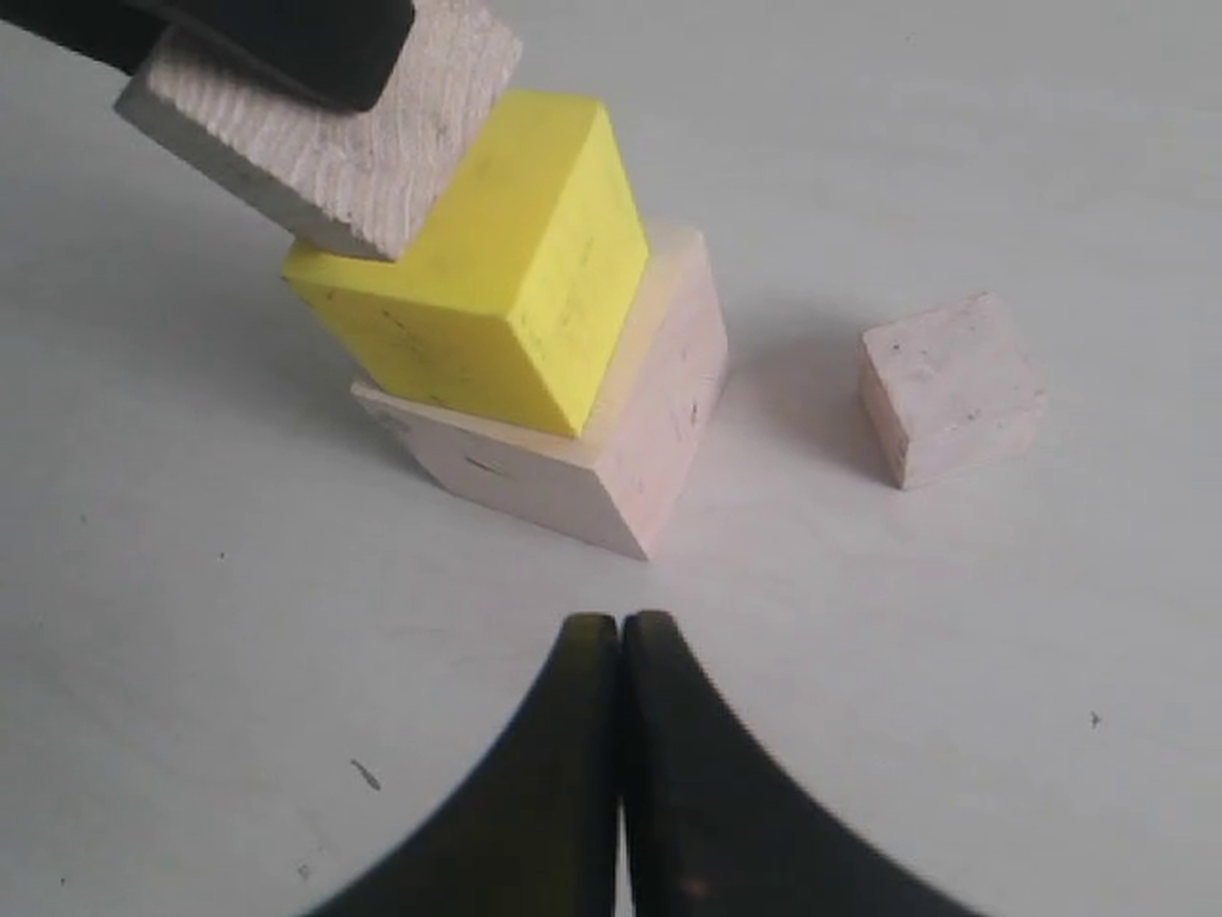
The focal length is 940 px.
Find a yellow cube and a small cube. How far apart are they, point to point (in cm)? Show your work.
Yellow cube: at (493, 323), depth ≈ 19.8 cm
Small cube: at (951, 390), depth ≈ 27.0 cm
Offset across the image ≈ 12.3 cm
Depth offset = 27.0 - 19.8 = 7.2 cm
Distance = √(offset across the image² + depth offset²) = √(12.3² + 7.2²) = 14.3 cm
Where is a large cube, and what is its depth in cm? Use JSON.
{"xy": [350, 182], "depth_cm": 17.6}
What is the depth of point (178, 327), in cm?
40.8
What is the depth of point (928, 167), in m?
0.355
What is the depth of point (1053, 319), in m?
0.316
